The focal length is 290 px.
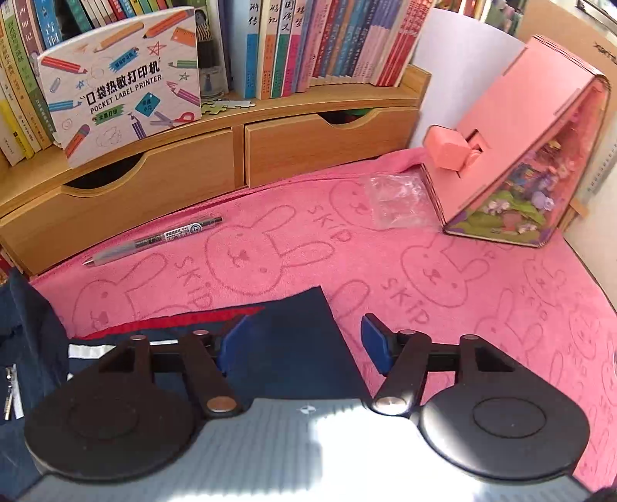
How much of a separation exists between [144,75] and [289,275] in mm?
193

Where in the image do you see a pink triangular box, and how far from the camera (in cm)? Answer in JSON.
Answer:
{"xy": [521, 155], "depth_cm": 19.5}

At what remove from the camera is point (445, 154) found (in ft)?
0.844

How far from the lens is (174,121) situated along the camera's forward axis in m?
0.193

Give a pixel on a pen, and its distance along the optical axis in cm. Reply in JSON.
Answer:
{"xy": [154, 239], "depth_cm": 23.2}

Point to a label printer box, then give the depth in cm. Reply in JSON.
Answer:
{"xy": [123, 81], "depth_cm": 14.4}

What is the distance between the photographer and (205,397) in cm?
6.2

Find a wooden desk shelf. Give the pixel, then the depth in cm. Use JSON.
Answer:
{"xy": [309, 143], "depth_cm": 27.8}

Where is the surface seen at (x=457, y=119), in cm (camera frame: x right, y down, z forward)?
(18.1, -15.7, 28.7)

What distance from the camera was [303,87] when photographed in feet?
0.853

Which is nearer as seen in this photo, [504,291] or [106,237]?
[106,237]

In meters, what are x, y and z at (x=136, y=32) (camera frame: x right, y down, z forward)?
(-0.113, -0.144, 0.123)

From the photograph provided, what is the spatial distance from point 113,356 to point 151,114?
0.178 metres

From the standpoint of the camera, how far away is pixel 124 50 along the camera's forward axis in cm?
12.7

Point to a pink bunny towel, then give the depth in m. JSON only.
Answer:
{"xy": [444, 278], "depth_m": 0.252}

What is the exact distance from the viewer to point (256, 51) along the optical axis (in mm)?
206

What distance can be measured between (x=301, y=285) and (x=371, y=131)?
0.200 meters

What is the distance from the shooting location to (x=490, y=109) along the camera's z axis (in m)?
0.233

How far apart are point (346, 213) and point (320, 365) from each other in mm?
160

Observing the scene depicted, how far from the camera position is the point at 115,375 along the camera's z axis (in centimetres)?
6.1

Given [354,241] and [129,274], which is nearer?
[129,274]

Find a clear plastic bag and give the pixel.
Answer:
[401,201]

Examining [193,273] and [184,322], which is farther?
[193,273]
